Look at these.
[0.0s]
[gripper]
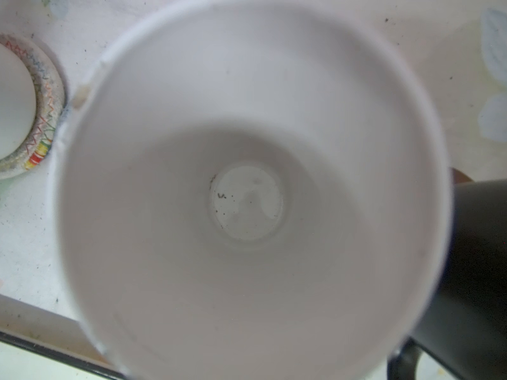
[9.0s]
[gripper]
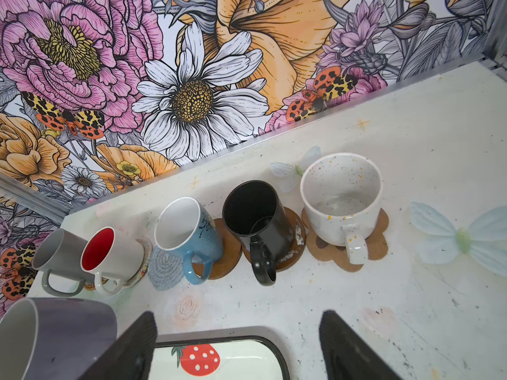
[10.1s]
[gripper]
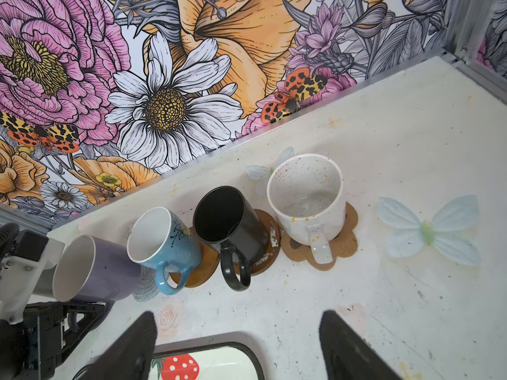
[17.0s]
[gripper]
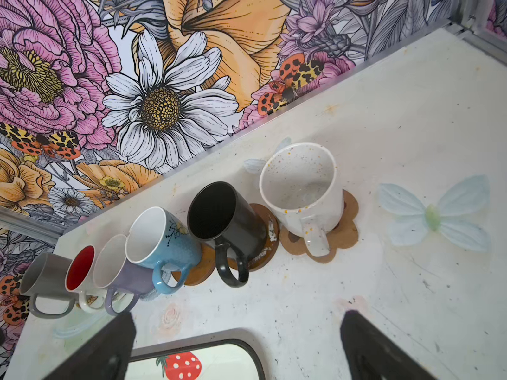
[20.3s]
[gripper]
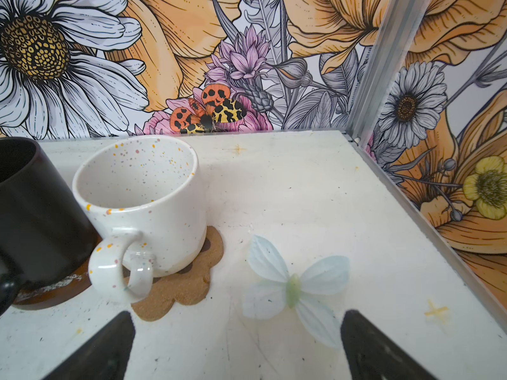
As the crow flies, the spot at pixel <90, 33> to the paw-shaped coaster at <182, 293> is 39.0 centimetres.
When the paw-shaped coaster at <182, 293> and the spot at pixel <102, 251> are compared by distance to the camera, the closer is the spot at pixel <102, 251>.
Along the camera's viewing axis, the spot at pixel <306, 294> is 19.8 centimetres out.
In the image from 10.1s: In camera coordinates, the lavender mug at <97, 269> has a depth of 27.4 centimetres.
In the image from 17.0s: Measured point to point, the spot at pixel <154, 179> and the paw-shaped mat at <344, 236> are 52.0 centimetres apart.
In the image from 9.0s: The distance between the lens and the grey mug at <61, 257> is 37.7 centimetres.
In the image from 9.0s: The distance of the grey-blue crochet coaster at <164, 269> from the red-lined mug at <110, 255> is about 10.0 centimetres.
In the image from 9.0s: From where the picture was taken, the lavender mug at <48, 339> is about 17.9 centimetres away.
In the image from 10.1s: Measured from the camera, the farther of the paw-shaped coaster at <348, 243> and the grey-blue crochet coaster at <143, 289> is the grey-blue crochet coaster.
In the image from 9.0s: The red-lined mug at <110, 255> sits 36.6 centimetres from the camera.
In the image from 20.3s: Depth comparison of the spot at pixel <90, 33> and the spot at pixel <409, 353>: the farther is the spot at pixel <90, 33>.
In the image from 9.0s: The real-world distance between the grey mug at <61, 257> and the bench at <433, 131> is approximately 69.2 centimetres.
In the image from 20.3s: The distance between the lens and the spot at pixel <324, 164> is 35.1 centimetres.
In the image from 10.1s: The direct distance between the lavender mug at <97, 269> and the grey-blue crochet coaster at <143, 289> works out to 13.6 centimetres.
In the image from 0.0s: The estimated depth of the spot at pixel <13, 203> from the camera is 15.6 centimetres.
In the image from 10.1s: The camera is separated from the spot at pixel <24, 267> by 21.1 centimetres.
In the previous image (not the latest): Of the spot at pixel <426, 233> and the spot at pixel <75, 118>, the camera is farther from the spot at pixel <75, 118>.
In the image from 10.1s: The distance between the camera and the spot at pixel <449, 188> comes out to 30.1 centimetres.
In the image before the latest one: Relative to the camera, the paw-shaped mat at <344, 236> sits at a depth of 28.8 centimetres.
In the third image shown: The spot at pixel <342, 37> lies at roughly 42.2 centimetres from the camera.
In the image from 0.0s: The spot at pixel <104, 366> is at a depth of 13.8 centimetres.
